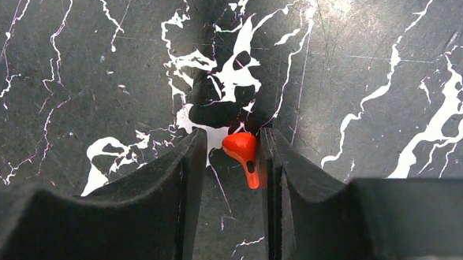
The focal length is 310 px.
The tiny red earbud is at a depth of 15 centimetres.
